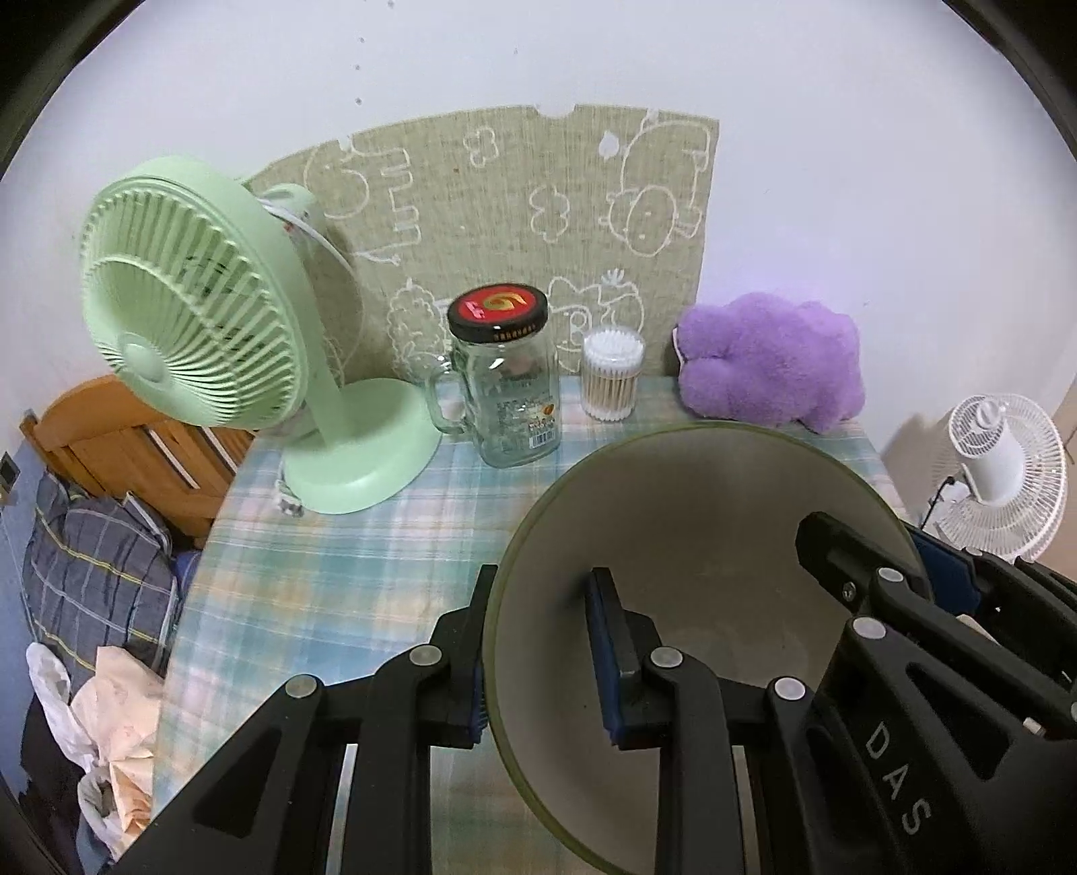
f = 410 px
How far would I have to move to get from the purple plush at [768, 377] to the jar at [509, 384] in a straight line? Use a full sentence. A straight line from the purple plush at [768, 377] to the jar at [509, 384] would be 0.241 metres long.
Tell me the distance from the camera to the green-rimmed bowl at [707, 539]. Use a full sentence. The camera sees the green-rimmed bowl at [707, 539] at a depth of 0.138 metres.
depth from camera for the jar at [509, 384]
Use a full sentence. Measured from the camera, the jar at [509, 384] is 0.290 metres away.
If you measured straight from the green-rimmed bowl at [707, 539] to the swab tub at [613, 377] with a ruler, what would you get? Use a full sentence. The distance separating the green-rimmed bowl at [707, 539] and the swab tub at [613, 377] is roughly 0.237 metres.
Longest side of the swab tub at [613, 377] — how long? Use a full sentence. From one end to the other, the swab tub at [613, 377] is roughly 0.092 metres.
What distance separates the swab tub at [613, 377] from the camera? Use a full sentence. The swab tub at [613, 377] appears at a camera distance of 0.350 metres.
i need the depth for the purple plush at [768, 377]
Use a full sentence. From the viewpoint of this photo, the purple plush at [768, 377] is 0.339 metres away.
